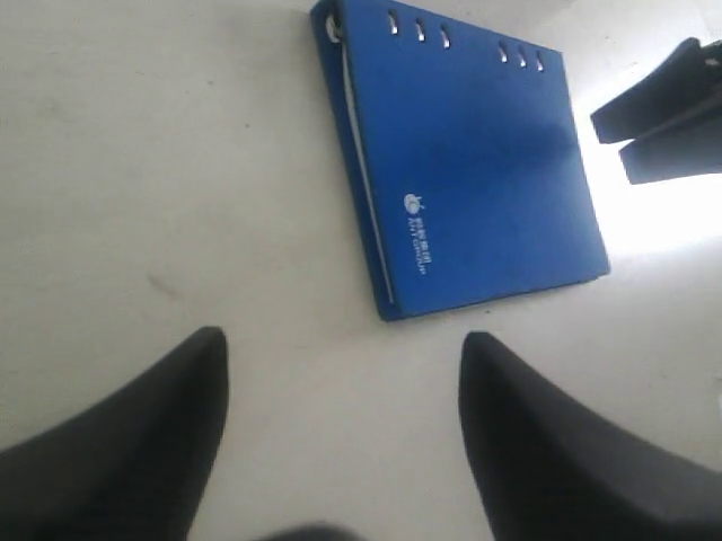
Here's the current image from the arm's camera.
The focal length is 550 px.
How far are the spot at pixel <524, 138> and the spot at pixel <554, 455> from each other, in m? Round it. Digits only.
0.26
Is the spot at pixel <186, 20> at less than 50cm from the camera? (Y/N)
Y.
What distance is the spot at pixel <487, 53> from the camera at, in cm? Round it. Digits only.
32
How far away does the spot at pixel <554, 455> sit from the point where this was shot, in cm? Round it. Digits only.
8
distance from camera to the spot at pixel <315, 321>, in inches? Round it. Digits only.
8
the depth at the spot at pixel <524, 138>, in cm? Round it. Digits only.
31
